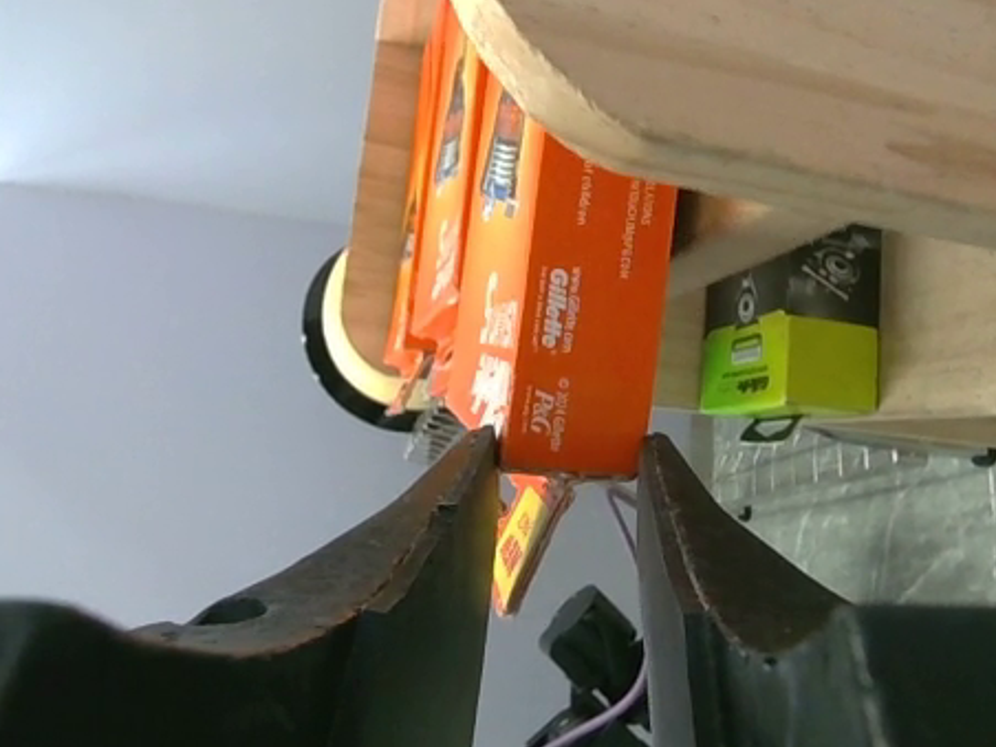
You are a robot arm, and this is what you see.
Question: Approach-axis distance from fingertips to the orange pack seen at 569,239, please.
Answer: 1.0 in

